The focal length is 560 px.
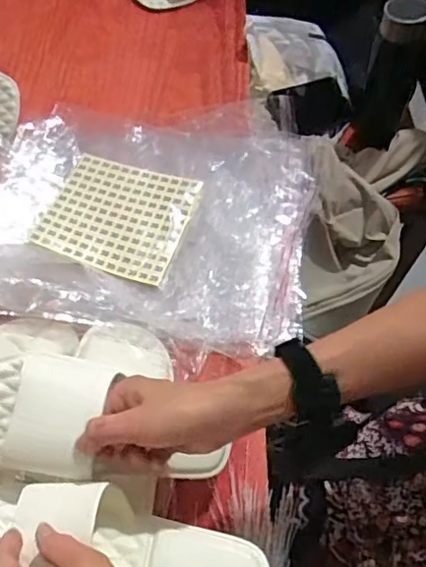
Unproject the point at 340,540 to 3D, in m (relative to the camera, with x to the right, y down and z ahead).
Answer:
(0.121, 0.245, 0.531)

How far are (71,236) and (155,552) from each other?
39.0 centimetres

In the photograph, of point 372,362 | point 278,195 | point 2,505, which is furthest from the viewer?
point 278,195

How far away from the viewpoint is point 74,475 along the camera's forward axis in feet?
1.403

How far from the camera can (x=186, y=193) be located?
2.327ft

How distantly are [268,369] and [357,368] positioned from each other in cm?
6.4

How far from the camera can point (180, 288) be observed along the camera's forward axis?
0.645 m

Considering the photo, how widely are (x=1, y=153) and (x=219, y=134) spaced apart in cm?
29.1

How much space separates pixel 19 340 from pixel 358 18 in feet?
2.595

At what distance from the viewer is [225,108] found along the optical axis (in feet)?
2.430

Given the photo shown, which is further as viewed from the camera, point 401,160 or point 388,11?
point 401,160

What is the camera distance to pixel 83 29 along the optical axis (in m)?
0.921

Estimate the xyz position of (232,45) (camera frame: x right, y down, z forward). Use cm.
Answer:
(3.0, -36.9, 87.9)

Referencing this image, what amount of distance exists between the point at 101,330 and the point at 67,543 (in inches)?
10.62

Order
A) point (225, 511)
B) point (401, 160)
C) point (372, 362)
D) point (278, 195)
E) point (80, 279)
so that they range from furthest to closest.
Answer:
point (401, 160) > point (278, 195) > point (80, 279) > point (225, 511) > point (372, 362)

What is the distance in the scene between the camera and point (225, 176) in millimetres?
709

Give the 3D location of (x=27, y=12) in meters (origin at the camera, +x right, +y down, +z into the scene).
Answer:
(-0.322, -0.470, 0.971)

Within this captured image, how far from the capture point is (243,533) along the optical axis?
0.513m

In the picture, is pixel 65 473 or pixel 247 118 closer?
pixel 65 473

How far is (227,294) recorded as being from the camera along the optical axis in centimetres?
63.5

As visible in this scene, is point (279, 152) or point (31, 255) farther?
point (279, 152)

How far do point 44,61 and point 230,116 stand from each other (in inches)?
14.64

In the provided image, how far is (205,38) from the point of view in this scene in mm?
882
